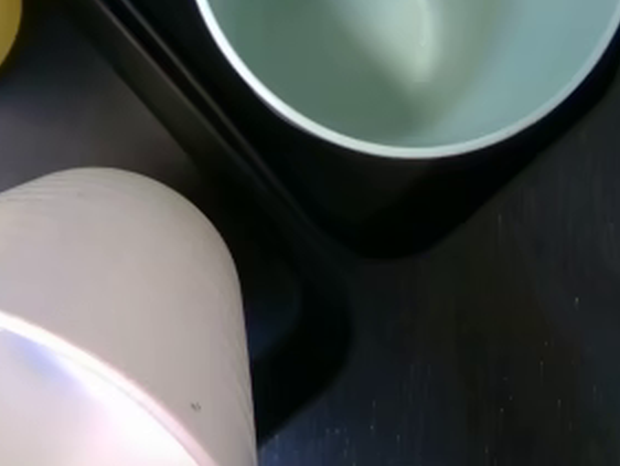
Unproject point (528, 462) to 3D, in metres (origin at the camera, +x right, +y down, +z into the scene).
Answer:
(0.062, 0.066, 0.208)

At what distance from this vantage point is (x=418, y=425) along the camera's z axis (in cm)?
20.4

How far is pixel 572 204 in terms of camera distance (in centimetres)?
20.5

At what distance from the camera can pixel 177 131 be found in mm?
193

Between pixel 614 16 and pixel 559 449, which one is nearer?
pixel 614 16

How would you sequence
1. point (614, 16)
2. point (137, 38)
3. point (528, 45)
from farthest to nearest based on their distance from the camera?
point (137, 38) > point (528, 45) > point (614, 16)

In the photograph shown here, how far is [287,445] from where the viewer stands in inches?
7.87

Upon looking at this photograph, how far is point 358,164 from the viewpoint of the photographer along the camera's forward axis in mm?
199

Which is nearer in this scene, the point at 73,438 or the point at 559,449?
the point at 73,438

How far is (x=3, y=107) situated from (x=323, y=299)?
0.329ft

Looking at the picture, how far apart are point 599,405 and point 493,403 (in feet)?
0.10

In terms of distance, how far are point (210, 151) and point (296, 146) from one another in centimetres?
2.3

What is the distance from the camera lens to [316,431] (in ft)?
0.66

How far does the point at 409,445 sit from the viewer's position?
0.670 ft

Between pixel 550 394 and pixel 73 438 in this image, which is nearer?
pixel 73 438

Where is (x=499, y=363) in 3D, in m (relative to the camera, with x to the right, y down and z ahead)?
(0.053, 0.037, 0.205)

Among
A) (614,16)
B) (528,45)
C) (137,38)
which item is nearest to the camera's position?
(614,16)

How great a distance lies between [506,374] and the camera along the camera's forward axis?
206 mm

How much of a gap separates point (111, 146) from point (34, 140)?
0.02 metres

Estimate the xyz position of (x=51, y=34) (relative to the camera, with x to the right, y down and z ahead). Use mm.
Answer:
(-68, -52, 189)

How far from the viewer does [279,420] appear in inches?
7.83

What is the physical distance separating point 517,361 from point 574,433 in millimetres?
28

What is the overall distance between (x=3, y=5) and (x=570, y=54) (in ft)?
0.40
